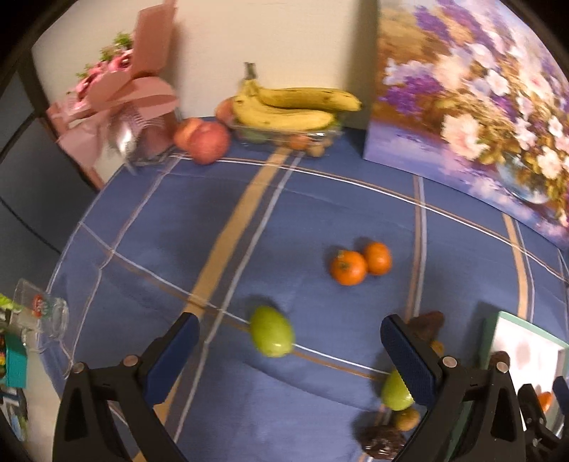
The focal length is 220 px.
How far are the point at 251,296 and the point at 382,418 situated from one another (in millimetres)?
190

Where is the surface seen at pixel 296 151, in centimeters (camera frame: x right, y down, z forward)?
(1.5, -16.2, 33.5)

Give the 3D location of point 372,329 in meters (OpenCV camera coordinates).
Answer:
(0.086, 0.081, 0.198)

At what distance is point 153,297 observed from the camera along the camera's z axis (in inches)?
9.09

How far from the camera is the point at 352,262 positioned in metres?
0.20

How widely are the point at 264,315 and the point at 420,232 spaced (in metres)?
0.21

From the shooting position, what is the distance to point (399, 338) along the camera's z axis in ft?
0.27

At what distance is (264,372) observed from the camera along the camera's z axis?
0.613 ft

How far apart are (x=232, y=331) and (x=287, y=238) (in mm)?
121

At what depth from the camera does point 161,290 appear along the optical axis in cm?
23.5

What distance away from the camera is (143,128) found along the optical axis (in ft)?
0.82

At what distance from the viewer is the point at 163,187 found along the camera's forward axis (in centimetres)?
32.9

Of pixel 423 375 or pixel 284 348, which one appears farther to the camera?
pixel 284 348

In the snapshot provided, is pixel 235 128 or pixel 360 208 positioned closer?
pixel 360 208

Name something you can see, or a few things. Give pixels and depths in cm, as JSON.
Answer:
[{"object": "green fruit", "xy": [272, 331], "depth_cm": 17.9}, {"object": "bench", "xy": [320, 213], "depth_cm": 26.7}]

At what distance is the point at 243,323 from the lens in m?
0.21

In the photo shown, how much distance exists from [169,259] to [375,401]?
0.950 feet

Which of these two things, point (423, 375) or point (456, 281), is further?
point (456, 281)
